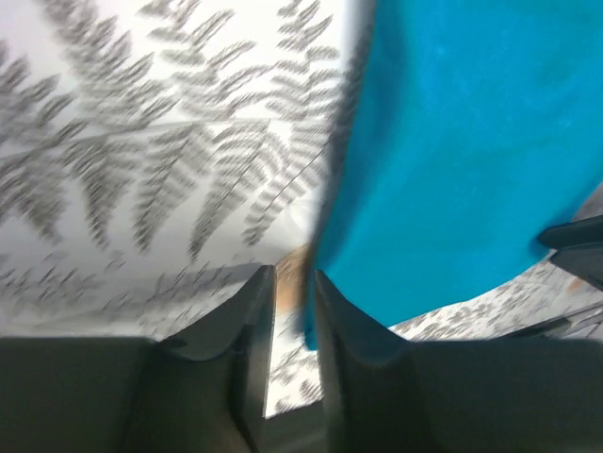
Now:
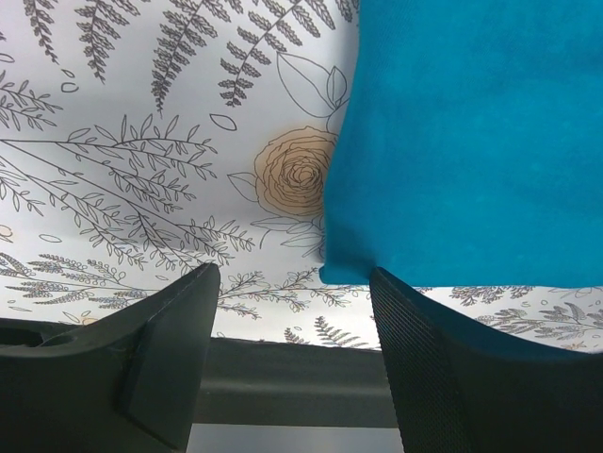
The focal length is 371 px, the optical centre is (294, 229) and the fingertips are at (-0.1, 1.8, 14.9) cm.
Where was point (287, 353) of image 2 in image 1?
[283, 420]
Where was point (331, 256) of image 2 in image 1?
[313, 327]
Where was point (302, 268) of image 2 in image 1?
[294, 347]
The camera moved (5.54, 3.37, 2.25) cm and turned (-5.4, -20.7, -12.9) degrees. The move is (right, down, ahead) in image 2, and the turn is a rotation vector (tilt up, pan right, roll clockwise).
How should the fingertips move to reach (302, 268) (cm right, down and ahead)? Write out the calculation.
In image 1: (294, 347)
Lens distortion: small
Without the rotation = (294, 347) rotated by (5.4, 20.7, 12.9) degrees = (407, 327)
Parallax in x = 407 − 302 = 105 px
Pixels from centre = 407 − 294 = 113 px
Depth = (focal length × move right − pixels from centre × move ahead) ÷ parallax = (371 × 5.54 − 113 × 2.25) ÷ 105 = (2055.34 − 254.25) ÷ 105 = 1801.09 ÷ 105 = 17.2 cm
Right of the camera = (x − centre x) × depth ÷ focal length = (302 − 294) × 17.2 ÷ 371 = 0.4 cm
Down from the camera = (y − centre y) × depth ÷ focal length = (268 − 229) × 17.2 ÷ 371 = 1.8 cm
From the fingertips = (right, down, depth) − fingertips = (0.4, 1.8, 17.2) − (-0.1, 1.8, 14.9) = (0.5, 0.0, 2.3) cm
Between the fingers? maybe
